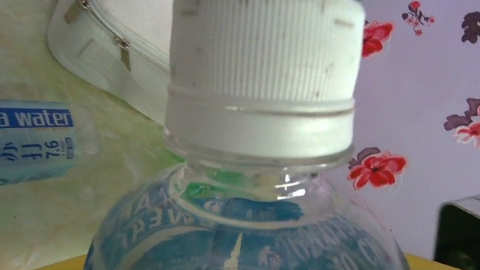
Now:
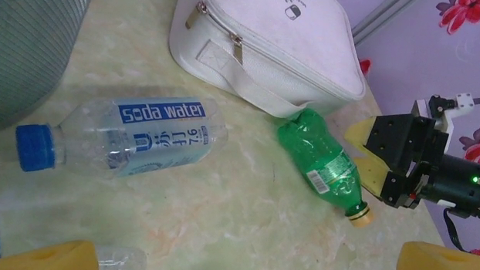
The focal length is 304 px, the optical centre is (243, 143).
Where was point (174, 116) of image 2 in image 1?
[27, 125]
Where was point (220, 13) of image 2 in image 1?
[103, 12]
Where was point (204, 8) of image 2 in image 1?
[86, 4]
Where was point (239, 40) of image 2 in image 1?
[126, 45]
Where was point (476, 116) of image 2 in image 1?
[360, 140]
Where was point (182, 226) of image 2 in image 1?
[34, 251]
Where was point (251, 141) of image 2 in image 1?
[138, 153]
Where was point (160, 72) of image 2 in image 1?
[30, 66]
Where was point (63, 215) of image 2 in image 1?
out of view
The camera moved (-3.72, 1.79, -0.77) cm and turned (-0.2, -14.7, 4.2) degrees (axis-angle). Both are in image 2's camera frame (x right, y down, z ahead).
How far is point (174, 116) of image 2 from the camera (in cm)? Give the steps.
Match in image 1: (27, 125)
Lens distortion: small
Without the rotation = (27, 125) rotated by (0.2, 14.7, -4.2) degrees = (127, 138)
Disparity in x = 127 − 174 = -47 px
Pixels from centre = 127 − 243 = -116 px
Depth = (focal length × move right − pixels from centre × move ahead) / disparity = (304 × (-3.72) − (-116) × (-0.77)) / (-47) = (-1130.88 − 89.32) / (-47) = -1220.2 / (-47) = 26.0 cm
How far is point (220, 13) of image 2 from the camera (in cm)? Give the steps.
Match in image 1: (103, 12)
Lens distortion: small
Without the rotation = (103, 12) rotated by (0.2, 14.7, -4.2) degrees = (181, 28)
Disparity in x = 181 − 220 = -39 px
Pixels from centre = 181 − 243 = -62 px
Depth = (focal length × move right − pixels from centre × move ahead) / disparity = (304 × (-3.72) − (-62) × (-0.77)) / (-39) = (-1130.88 − 47.74) / (-39) = -1178.62 / (-39) = 30.2 cm
